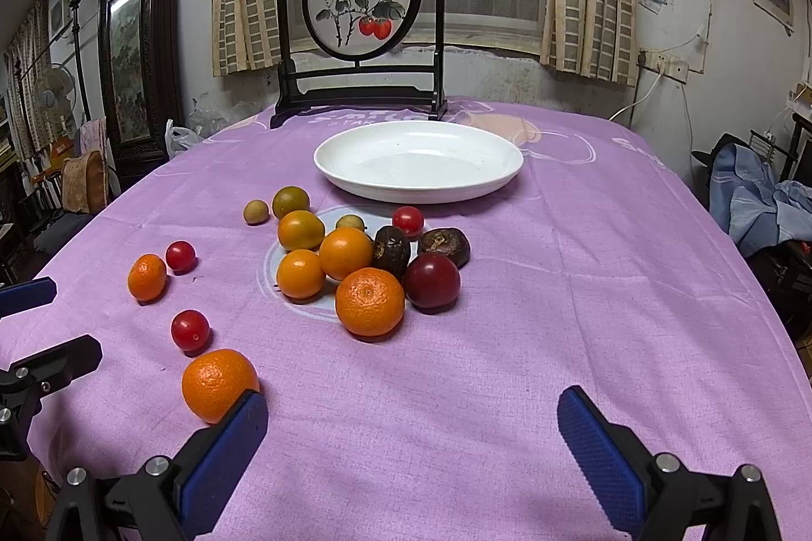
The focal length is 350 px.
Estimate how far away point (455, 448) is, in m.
0.159
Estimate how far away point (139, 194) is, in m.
0.404
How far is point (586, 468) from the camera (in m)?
0.081
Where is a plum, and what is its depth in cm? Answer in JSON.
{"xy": [431, 281], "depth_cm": 22.5}
